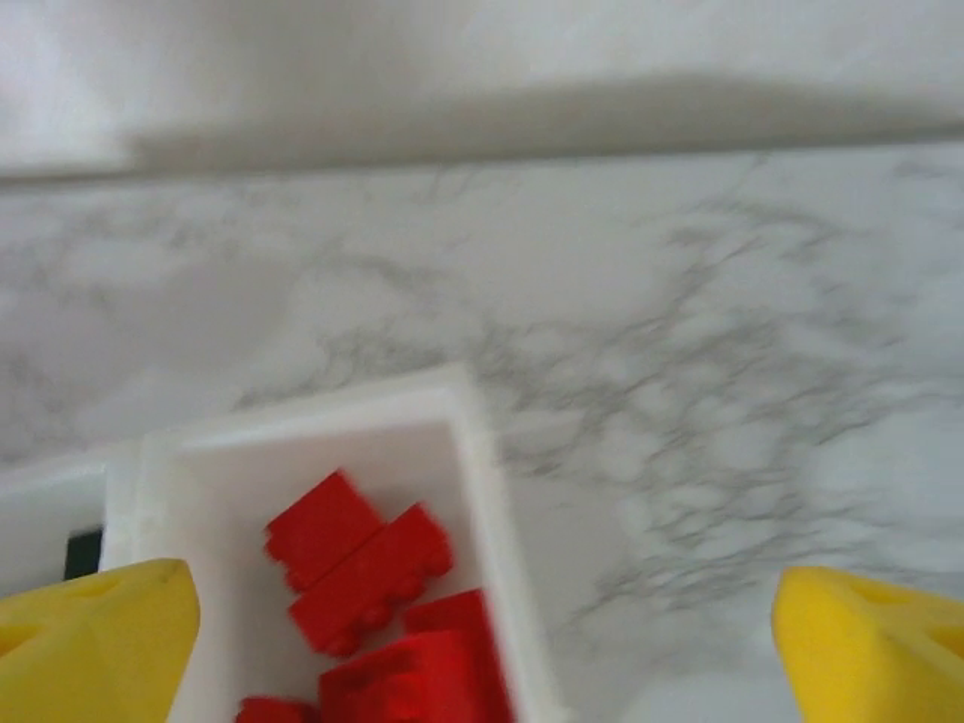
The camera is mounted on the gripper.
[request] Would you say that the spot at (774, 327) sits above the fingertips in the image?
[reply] Yes.
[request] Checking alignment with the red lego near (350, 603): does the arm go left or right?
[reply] From what I can see, left.
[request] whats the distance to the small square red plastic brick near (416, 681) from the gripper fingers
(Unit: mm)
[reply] Approximately 137 mm.
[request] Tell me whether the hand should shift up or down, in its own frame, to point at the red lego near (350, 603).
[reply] It's down in the gripper's frame.
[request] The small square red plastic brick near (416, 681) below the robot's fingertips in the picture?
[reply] Yes.
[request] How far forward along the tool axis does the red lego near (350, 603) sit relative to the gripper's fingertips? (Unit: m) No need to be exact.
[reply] Looks like 0.09 m.
